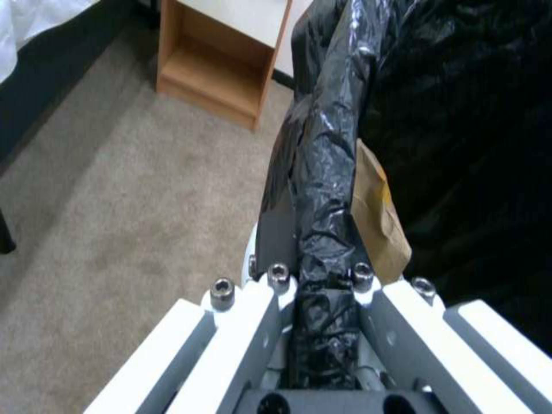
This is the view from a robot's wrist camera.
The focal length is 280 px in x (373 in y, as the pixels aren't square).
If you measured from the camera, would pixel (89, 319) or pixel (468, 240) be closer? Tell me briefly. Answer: Pixel (468, 240), I think.
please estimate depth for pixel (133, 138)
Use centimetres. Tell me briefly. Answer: 86.6 cm from the camera.
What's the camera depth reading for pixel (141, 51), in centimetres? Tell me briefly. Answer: I'd estimate 108.9 cm.
